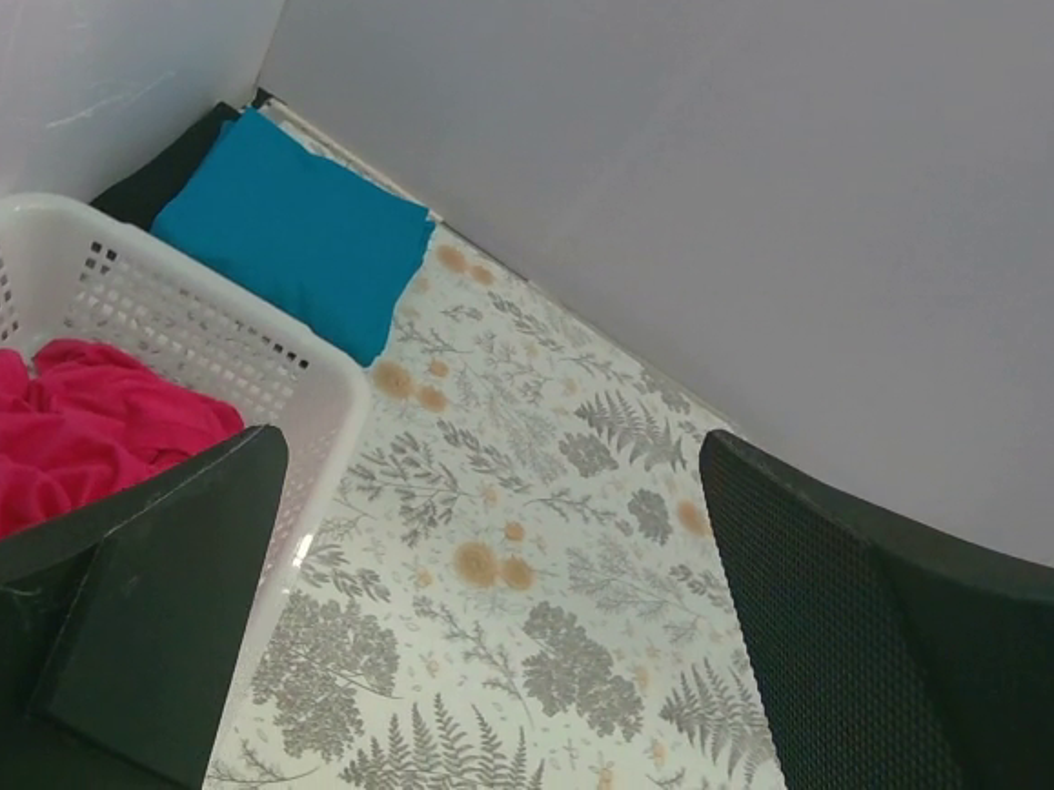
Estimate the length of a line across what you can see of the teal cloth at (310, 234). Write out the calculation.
Actual size ≈ 20.4 cm
Edges: (201, 167), (401, 291)
Size in the image = √((401 − 201)² + (291 − 167)²) = 235 px
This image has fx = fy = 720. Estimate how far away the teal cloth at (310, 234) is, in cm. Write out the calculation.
Depth = focal length × actual size ÷ size in the image = 720 × 20.4 ÷ 235 = 62.5 cm
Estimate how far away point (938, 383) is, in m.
0.833
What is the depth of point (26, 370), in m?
0.460
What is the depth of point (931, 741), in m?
0.071
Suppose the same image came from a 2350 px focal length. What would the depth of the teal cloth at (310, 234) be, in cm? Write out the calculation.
Depth = focal length × actual size ÷ size in the image = 2350 × 20.4 ÷ 235 = 204.0 cm
